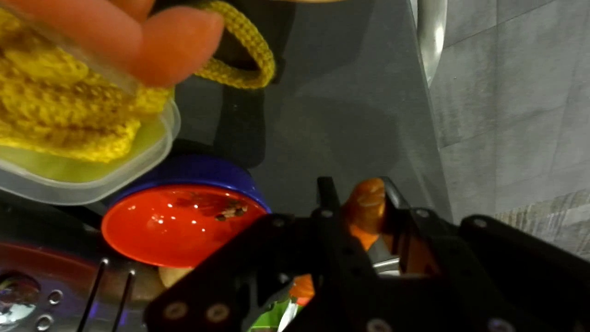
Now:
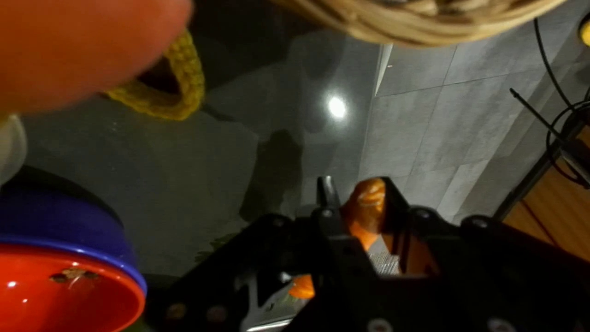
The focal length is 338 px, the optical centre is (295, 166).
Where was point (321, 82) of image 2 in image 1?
[362, 31]
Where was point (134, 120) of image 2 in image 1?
[238, 95]
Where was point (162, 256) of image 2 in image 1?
[284, 197]
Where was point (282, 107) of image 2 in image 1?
[337, 60]
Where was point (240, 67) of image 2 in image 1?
[296, 38]
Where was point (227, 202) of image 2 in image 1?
[319, 146]
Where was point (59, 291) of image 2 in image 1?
[221, 223]
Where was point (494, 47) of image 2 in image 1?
out of view
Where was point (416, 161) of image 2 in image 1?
[570, 85]
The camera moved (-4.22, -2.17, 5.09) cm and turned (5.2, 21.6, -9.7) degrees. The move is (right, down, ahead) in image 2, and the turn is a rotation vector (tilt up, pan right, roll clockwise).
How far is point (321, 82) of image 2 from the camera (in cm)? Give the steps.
Match in image 1: (362, 31)
Lens distortion: small
Without the rotation = (362, 31) rotated by (-5.2, -21.6, 9.7) degrees = (252, 69)
Disparity in x = 252 - 321 = -69 px
Pixels from centre = 252 - 295 = -43 px
Depth = (focal length * move right - pixels from centre * move ahead) / disparity = (338 * (-4.22) - (-43) * 5.09) / (-69) = (-1426.36 - (-218.87)) / (-69) = -1207.49 / (-69) = 17.5 cm
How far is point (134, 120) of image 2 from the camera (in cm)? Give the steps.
Match in image 1: (238, 95)
Lens distortion: small
Without the rotation = (238, 95) rotated by (-5.2, -21.6, 9.7) degrees = (106, 98)
Disparity in x = 106 - 134 = -28 px
Pixels from centre = 106 - 295 = -189 px
Depth = (focal length * move right - pixels from centre * move ahead) / disparity = (338 * (-4.22) - (-189) * 5.09) / (-28) = (-1426.36 - (-962.01)) / (-28) = -464.35 / (-28) = 16.6 cm
